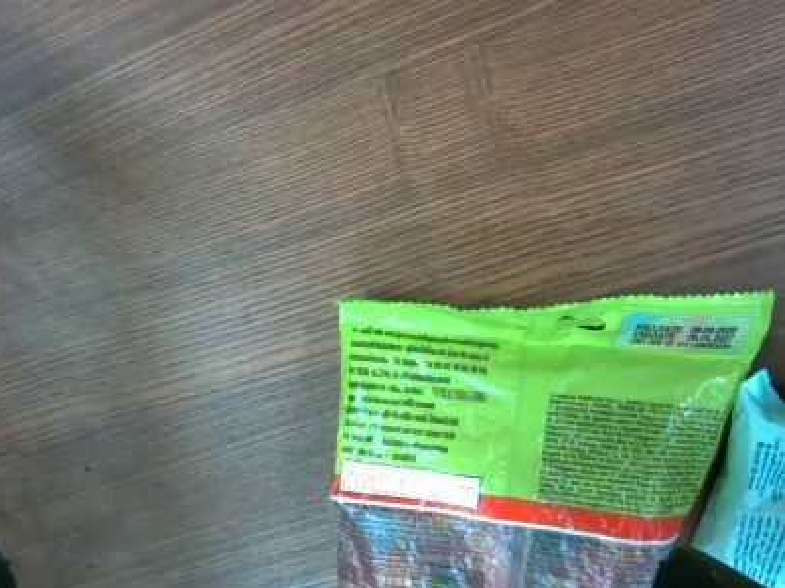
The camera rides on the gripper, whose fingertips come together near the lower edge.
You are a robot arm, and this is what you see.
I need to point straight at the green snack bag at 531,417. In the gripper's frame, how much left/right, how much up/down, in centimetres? 6.6 cm right, then 4.3 cm down
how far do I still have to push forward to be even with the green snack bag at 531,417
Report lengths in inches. approx. 4.7 in
